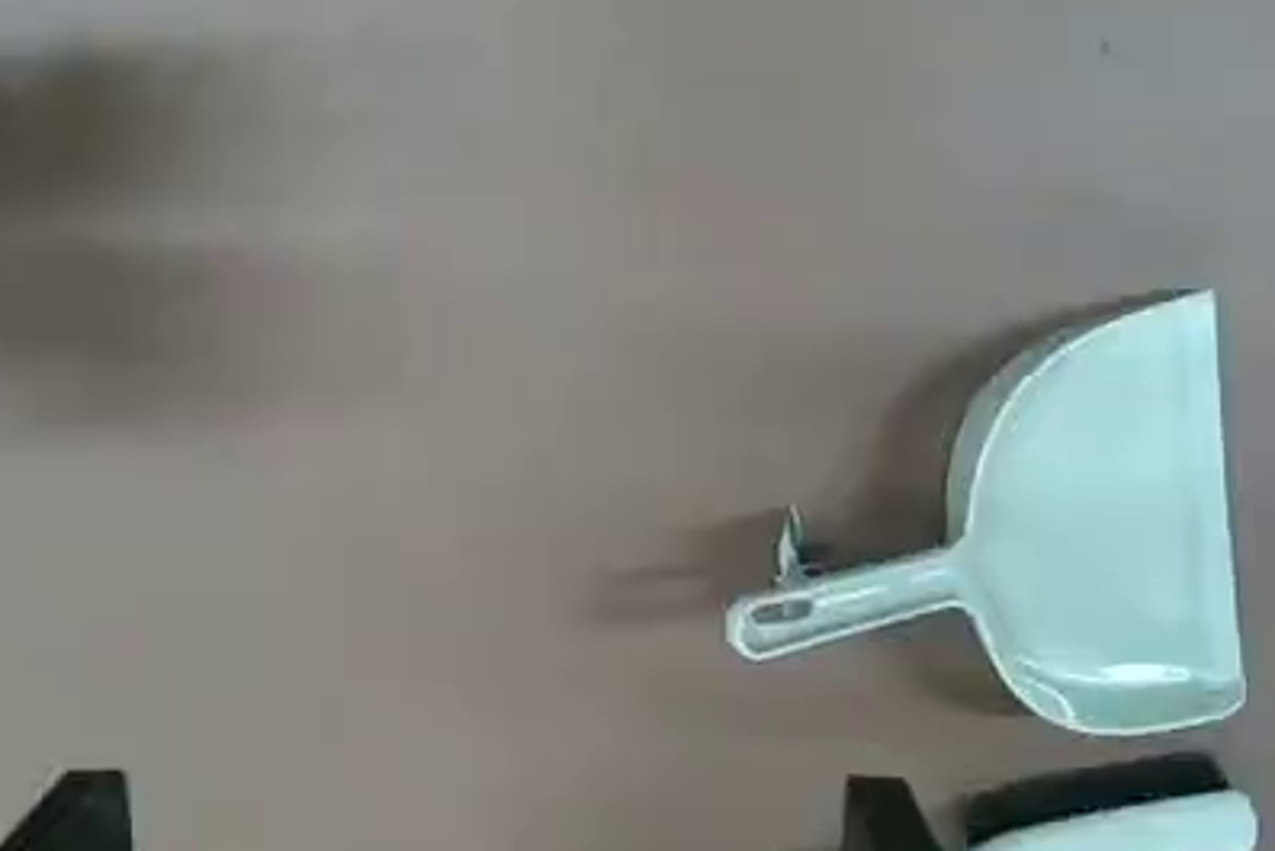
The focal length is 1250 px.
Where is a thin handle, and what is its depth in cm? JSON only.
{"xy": [772, 624], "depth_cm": 62.1}
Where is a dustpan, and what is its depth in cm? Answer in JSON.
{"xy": [1087, 566], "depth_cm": 67.2}
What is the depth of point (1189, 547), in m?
0.671
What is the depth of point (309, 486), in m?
0.664
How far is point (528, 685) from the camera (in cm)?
68.3
